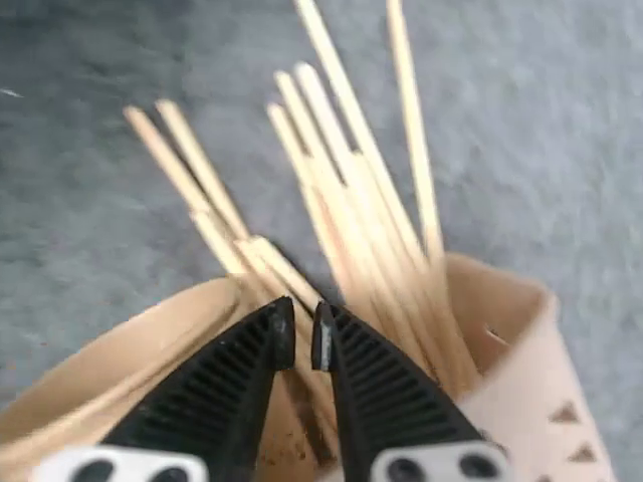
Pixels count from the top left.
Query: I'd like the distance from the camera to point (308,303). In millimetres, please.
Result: The depth is 170 millimetres.
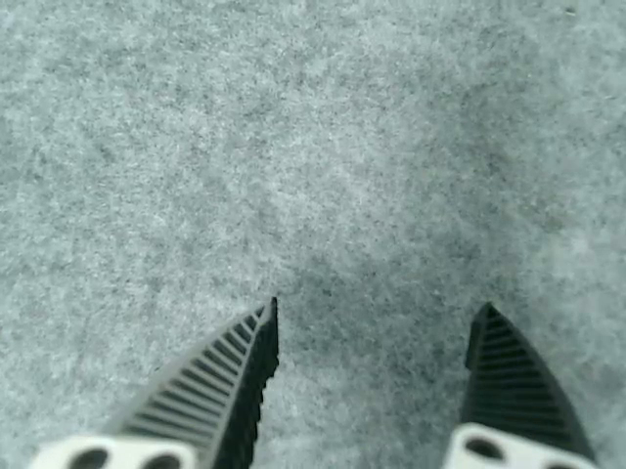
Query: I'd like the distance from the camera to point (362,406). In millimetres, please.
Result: The depth is 142 millimetres.
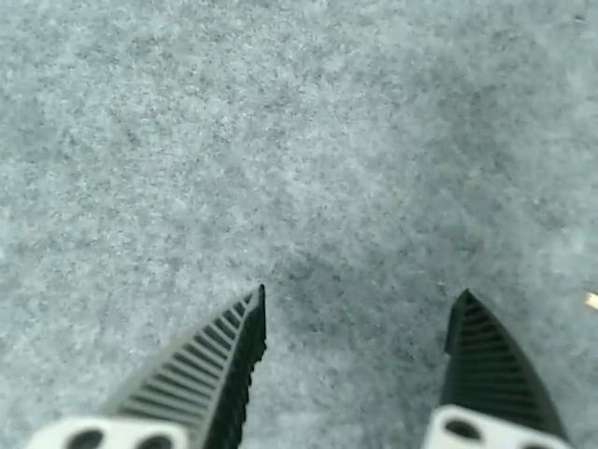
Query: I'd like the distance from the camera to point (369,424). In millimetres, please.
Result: The depth is 143 millimetres.
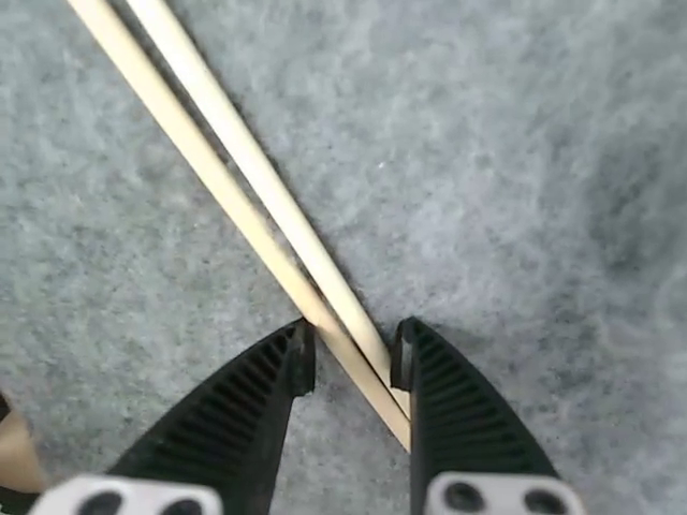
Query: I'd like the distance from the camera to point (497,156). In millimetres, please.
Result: The depth is 98 millimetres.
